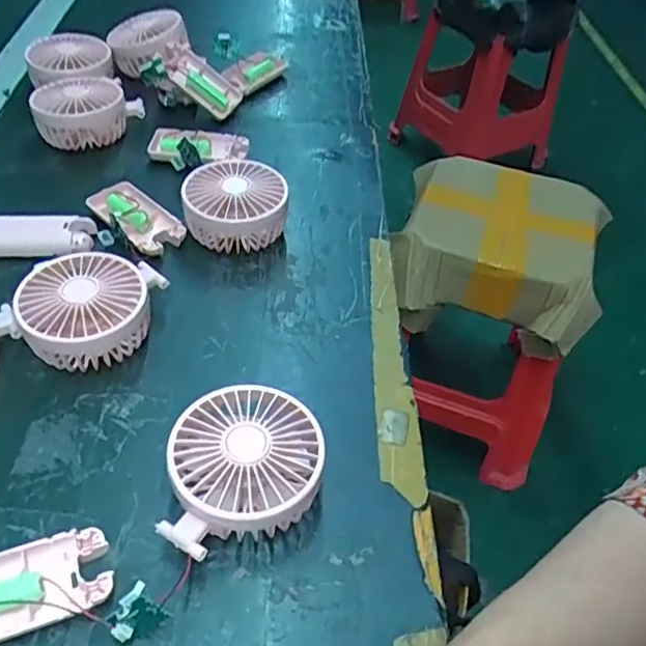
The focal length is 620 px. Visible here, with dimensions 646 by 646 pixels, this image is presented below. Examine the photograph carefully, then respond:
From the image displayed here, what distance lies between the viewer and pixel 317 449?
343mm

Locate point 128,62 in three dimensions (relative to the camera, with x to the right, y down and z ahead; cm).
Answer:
(-21.8, -29.1, 69.3)

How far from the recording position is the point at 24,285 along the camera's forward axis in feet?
1.37

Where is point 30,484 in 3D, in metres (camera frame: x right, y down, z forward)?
(-0.176, 0.097, 0.360)

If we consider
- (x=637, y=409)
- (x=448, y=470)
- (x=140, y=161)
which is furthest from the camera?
(x=637, y=409)

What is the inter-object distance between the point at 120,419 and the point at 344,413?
0.488ft

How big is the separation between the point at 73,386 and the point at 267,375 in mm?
133

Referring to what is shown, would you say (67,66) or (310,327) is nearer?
(310,327)

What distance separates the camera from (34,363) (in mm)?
422

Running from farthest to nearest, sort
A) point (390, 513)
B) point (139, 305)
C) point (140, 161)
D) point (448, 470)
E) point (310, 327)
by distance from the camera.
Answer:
point (448, 470)
point (140, 161)
point (310, 327)
point (139, 305)
point (390, 513)

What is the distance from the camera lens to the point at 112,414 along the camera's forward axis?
1.313ft

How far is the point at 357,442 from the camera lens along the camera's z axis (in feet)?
1.30

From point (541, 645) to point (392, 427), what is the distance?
169 mm

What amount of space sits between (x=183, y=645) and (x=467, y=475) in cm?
100.5

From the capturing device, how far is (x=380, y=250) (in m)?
0.54

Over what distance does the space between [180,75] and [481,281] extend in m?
0.53

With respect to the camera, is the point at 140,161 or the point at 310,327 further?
the point at 140,161

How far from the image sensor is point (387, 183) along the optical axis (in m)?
1.71

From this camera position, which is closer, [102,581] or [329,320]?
[102,581]

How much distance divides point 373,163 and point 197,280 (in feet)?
0.81

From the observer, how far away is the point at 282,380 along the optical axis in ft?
1.41

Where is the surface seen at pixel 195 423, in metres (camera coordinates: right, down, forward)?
(-0.073, 0.058, 0.349)

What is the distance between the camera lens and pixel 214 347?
17.63 inches
